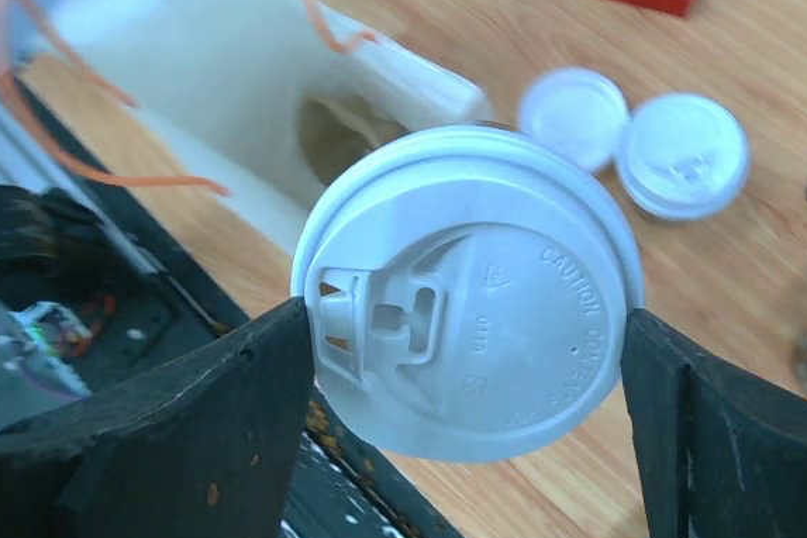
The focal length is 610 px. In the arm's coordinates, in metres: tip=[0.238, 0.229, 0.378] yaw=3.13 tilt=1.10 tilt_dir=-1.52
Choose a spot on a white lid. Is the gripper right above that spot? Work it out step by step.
White lid: pixel (466, 275)
Going straight down, the gripper lands at: (468, 313)
Offset right in the image ≈ 0.002 m
Offset up in the image ≈ 0.006 m
Image right, in the arm's axes = (cos(yaw), sin(yaw)) = (cos(3.13), sin(3.13)) = (-1.000, 0.012)
Image up, in the arm's axes = (-sin(yaw), cos(yaw)) = (-0.012, -1.000)
Move = offset right × image right + offset up × image up = 0.002 × (-1.000, 0.012) + 0.006 × (-0.012, -1.000) = (-0.002, -0.006) m
Target = tip + move = (0.238, 0.229) + (-0.002, -0.006) = (0.236, 0.223) m
Length of the move = √((-0.002)² + (-0.006)²) = 0.006 m
Lined up (within 0.02 m)? 0.006 < 0.02, so yes
